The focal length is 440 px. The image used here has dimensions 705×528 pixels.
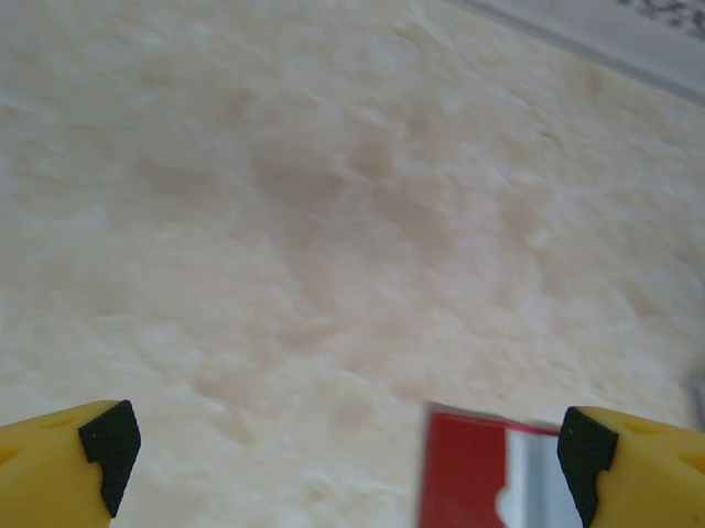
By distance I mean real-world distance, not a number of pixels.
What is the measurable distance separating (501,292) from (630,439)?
27.2 centimetres

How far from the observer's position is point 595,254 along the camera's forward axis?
0.367 metres

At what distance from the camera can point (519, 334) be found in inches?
12.87

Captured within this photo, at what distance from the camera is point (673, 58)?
45.4cm

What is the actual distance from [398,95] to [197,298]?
0.236m

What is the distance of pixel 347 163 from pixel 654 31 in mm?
362

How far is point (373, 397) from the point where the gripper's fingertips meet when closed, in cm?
20.2

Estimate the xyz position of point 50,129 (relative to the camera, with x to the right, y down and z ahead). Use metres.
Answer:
(-0.201, -0.095, 0.293)

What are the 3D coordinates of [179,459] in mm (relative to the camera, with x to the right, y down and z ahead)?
(-97, 112, 251)

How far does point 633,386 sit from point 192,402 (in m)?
0.328

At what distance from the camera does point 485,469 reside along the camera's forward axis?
0.932 ft

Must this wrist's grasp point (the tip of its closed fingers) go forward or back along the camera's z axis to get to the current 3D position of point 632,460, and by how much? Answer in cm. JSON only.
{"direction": "back", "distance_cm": 2.2}

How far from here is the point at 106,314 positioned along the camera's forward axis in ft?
0.872

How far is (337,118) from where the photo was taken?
34.8cm

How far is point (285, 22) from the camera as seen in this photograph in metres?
0.365

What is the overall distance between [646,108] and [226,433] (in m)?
0.494

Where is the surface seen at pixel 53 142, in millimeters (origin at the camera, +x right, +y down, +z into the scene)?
(-198, -85, 290)

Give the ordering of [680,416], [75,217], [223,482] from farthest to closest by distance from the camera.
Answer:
[680,416] > [75,217] > [223,482]

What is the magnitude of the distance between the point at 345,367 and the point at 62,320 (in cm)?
17.7

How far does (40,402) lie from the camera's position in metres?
0.244

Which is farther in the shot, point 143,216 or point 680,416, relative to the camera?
point 680,416

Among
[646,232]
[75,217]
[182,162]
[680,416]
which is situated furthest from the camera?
[646,232]

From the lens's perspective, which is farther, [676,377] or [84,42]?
[676,377]

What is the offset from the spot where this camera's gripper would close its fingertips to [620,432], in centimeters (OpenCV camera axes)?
(4.8, -0.5, -1.8)

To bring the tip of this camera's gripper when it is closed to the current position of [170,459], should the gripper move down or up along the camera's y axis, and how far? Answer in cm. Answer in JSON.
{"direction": "down", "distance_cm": 7.7}

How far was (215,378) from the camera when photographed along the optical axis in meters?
0.269

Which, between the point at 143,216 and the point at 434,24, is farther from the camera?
the point at 434,24
